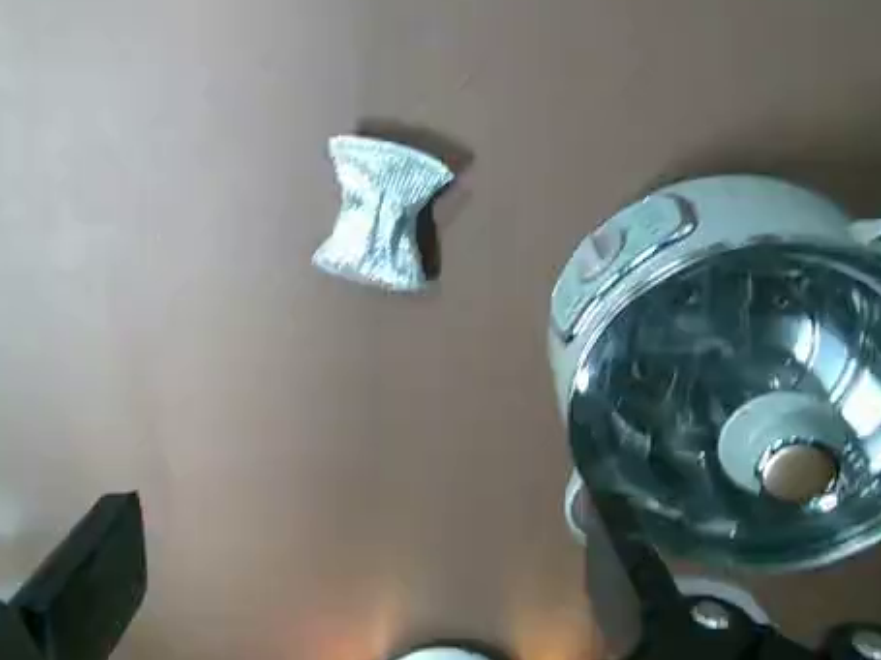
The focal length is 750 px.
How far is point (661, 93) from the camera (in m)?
0.534
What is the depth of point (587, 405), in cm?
48.9
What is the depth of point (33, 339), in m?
0.667
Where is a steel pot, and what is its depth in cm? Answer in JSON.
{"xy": [765, 374], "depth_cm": 55.9}
